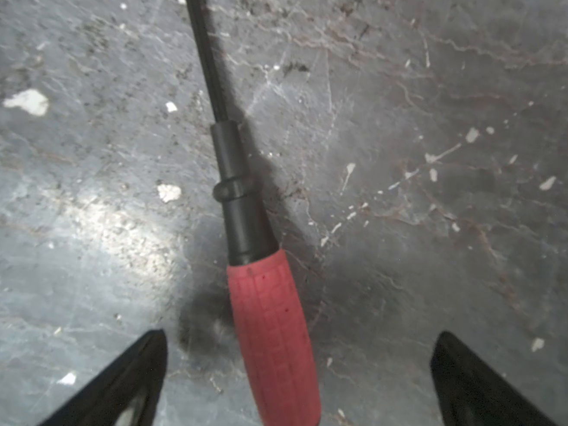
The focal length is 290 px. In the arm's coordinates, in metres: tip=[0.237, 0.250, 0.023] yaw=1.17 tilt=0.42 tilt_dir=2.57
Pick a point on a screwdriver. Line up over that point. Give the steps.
Screwdriver: at (270, 322)
Where the gripper would land: (301, 341)
Offset right in the image ≈ -0.010 m
Offset up in the image ≈ 0.009 m
Image right, in the arm's axes = (cos(yaw), sin(yaw)) = (cos(1.17), sin(1.17)) = (0.390, 0.921)
Image up, in the arm's axes = (-sin(yaw), cos(yaw)) = (-0.921, 0.390)
Move = offset right * image right + offset up * image up = -0.010 * (0.390, 0.921) + 0.009 * (-0.921, 0.390) = (-0.012, -0.006) m
New position = tip + move = (0.237, 0.250) + (-0.012, -0.006) = (0.225, 0.244) m
Length of the move = sqrt((-0.012)^2 + (-0.006)^2) = 0.013 m
Lined up to begin with (within 0.02 m)? 0.013 < 0.02, so yes
